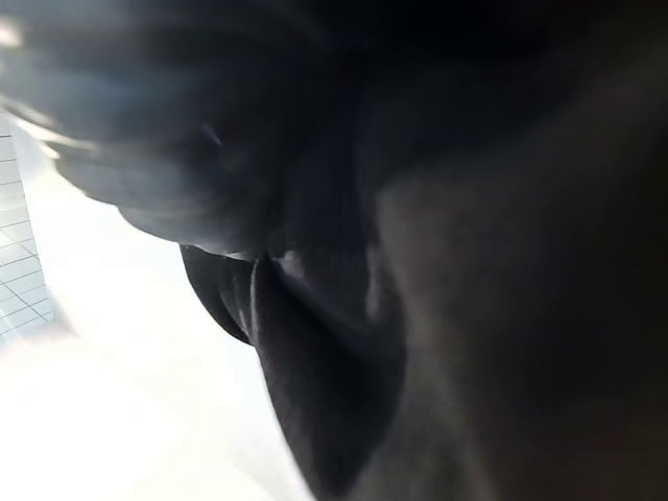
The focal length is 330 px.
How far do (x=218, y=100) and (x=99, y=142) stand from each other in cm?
2.8

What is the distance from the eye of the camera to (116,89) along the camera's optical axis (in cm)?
5.3

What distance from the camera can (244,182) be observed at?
0.064m

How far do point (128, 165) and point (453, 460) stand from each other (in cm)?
8.0

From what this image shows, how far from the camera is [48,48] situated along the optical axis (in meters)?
0.043

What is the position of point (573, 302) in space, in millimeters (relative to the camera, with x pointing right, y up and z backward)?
(30, -4, -38)

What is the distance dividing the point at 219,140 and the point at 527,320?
2.22 inches

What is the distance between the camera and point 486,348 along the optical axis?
0.041 metres

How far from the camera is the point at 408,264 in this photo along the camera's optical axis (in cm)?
4.7

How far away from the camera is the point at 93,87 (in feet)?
0.177

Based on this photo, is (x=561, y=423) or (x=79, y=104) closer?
(x=561, y=423)

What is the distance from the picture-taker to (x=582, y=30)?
0.045m

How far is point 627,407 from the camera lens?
0.107ft

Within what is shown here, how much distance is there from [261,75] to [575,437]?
0.215ft

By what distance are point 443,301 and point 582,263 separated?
1.6 centimetres

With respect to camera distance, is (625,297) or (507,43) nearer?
(625,297)

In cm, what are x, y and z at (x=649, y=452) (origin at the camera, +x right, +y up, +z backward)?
(3.4, -1.9, -3.3)

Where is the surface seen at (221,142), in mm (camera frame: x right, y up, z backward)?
(-18, 23, -61)

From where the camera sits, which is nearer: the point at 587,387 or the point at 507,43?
the point at 587,387

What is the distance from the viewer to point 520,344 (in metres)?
0.040
